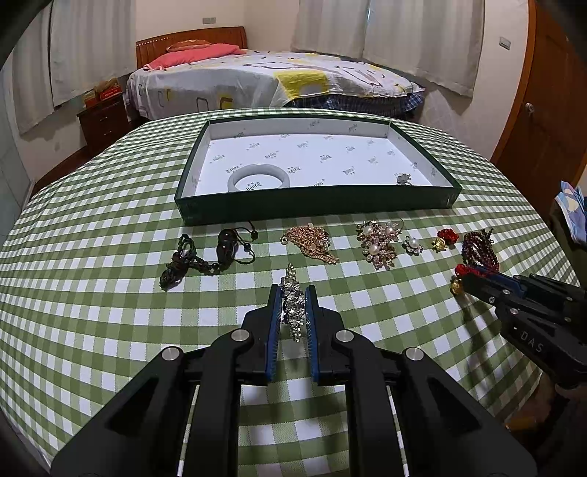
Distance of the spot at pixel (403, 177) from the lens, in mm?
I'd estimate 264 mm.
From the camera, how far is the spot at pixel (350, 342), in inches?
Somewhere near 2.9 in.
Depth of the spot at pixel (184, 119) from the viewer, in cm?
About 47.0 cm from the camera.
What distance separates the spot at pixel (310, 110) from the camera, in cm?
Its depth is about 51.4 cm.
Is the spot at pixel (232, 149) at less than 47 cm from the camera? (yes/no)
yes
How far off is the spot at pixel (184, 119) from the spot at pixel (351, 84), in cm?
Close to 63.1 cm.
